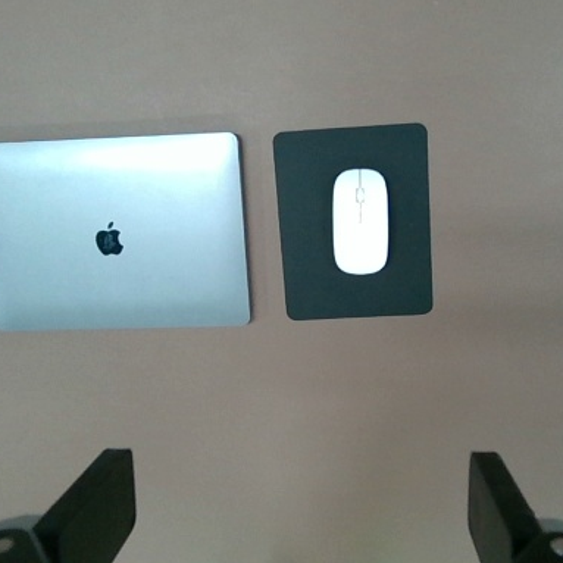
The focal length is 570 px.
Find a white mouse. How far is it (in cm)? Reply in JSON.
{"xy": [359, 191], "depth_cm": 61.0}
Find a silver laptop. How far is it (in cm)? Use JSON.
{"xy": [105, 232], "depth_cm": 62.3}
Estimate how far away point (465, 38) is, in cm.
58.2
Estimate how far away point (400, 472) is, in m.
0.677
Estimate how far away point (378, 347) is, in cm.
64.9
